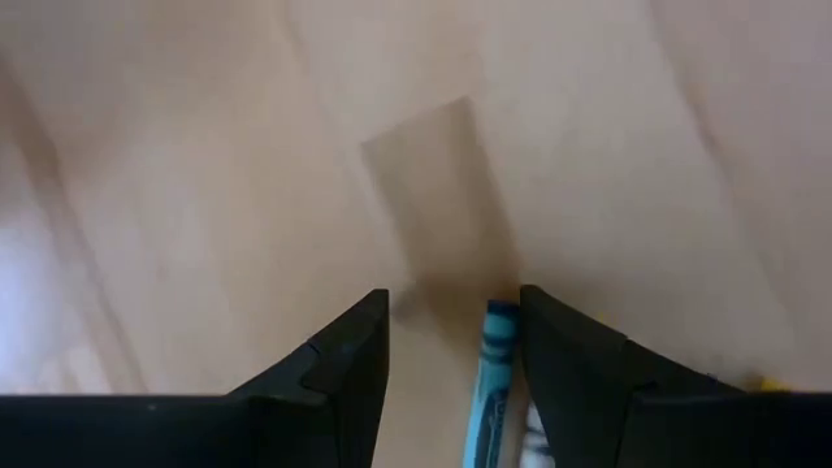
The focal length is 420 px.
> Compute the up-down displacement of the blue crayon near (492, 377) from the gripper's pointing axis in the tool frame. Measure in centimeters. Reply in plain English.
Jog 1.3 centimeters down.
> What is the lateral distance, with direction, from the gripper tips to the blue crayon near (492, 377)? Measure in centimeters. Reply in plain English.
Maybe 0.8 centimeters to the right.
